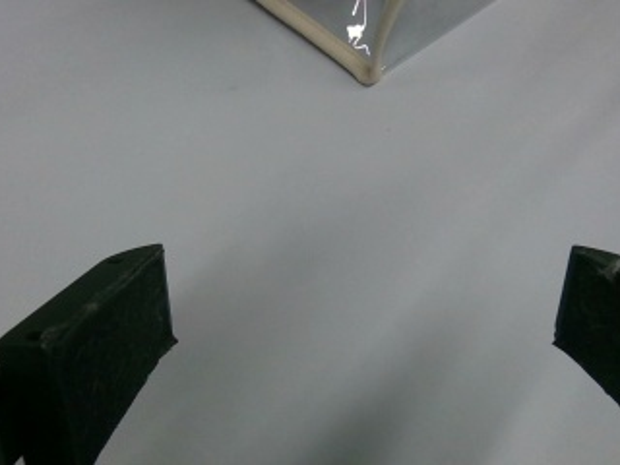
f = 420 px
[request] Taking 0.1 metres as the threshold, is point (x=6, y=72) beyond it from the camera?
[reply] yes
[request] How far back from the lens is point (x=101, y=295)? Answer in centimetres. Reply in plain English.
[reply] Point (x=101, y=295) lies at roughly 7.1 centimetres from the camera.
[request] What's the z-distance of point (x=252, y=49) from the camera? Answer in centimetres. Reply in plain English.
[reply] Relative to the camera, point (x=252, y=49) sits at a depth of 22.7 centimetres.
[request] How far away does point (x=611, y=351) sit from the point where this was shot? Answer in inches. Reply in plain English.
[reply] The depth of point (x=611, y=351) is 3.1 inches.
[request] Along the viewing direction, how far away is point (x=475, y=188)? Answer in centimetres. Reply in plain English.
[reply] Relative to the camera, point (x=475, y=188) sits at a depth of 19.1 centimetres.
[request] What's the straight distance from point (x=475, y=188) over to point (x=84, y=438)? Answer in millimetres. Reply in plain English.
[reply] The estimated distance from point (x=84, y=438) to point (x=475, y=188) is 175 millimetres.
